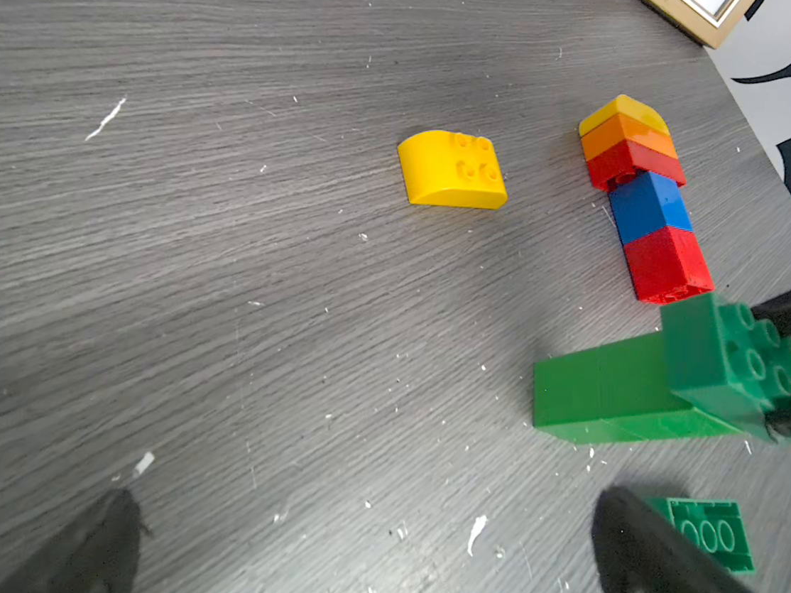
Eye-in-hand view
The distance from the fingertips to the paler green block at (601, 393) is 15 centimetres.
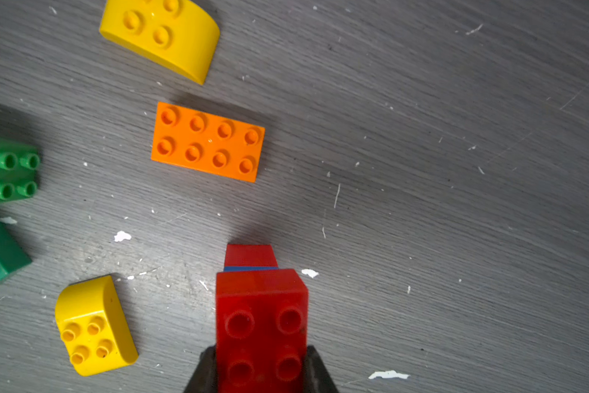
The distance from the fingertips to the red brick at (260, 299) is 3 centimetres.
